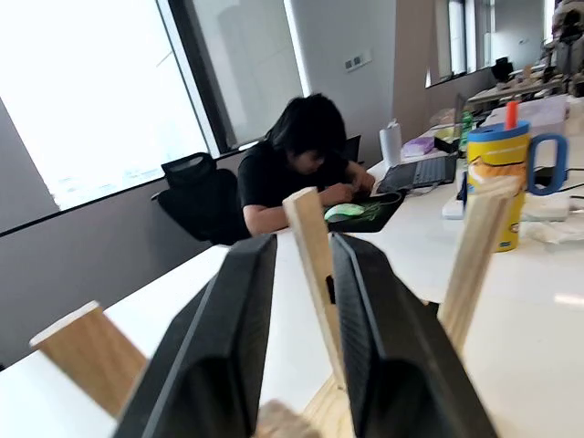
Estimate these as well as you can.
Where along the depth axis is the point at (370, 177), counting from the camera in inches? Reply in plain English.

Its depth is about 39.6 inches.

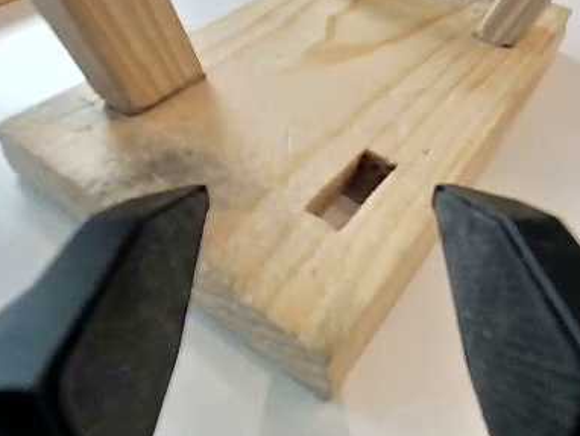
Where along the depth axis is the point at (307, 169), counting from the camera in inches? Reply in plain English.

Its depth is about 5.9 inches.

